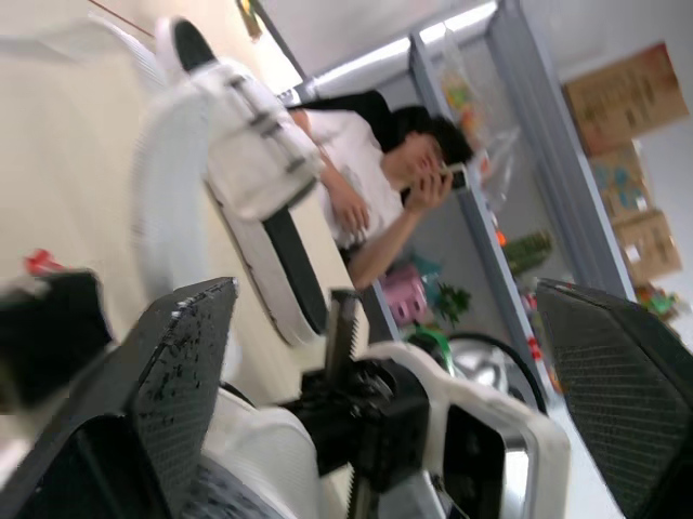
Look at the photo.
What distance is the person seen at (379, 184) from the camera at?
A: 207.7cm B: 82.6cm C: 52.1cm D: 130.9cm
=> D
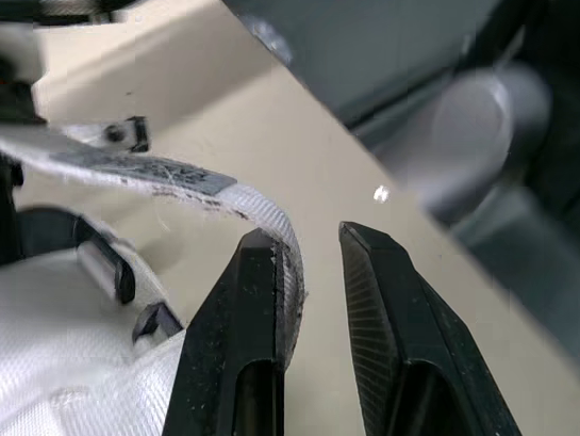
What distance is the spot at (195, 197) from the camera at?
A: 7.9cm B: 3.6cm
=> A
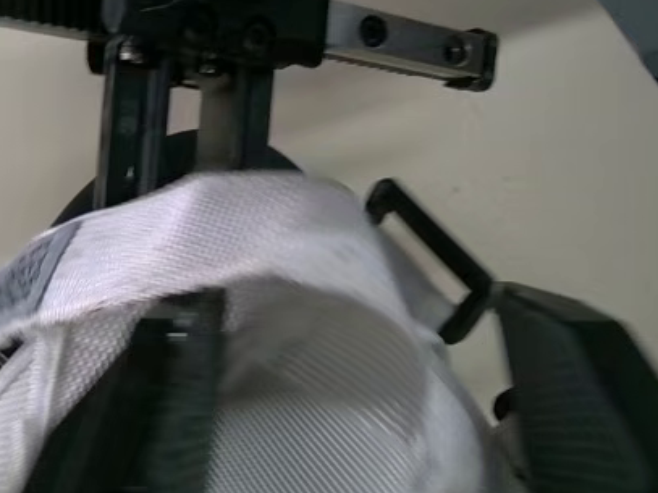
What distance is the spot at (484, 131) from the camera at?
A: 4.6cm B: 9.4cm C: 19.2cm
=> C
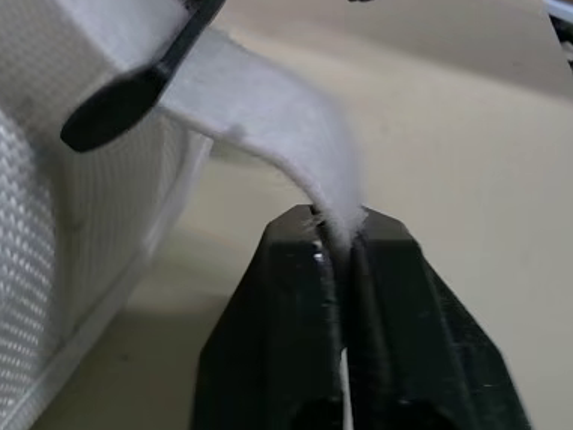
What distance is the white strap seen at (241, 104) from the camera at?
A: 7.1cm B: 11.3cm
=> A
